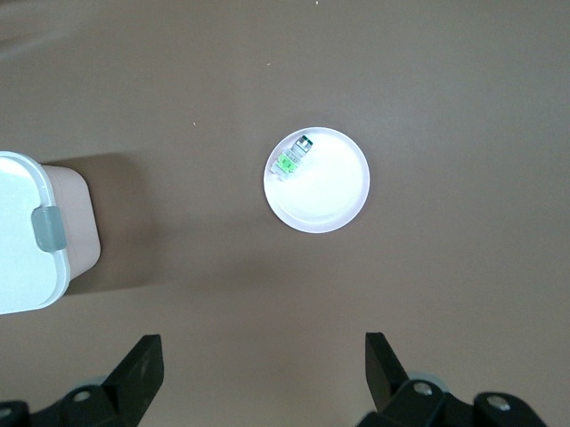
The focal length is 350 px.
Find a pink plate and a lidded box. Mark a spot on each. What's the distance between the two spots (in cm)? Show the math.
Pink plate: at (334, 200), depth: about 61.4 cm
Lidded box: at (27, 241), depth: about 49.5 cm
Offset in the image plane: about 46.5 cm
Depth offset = 61.4 - 49.5 = 11.9 cm
Total distance = sqrt(offset in the image plane^2 + depth offset^2) = sqrt(46.5^2 + 11.9^2) = 48.0 cm
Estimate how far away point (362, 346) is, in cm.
65.4
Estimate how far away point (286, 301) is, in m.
0.649
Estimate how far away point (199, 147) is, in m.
0.617
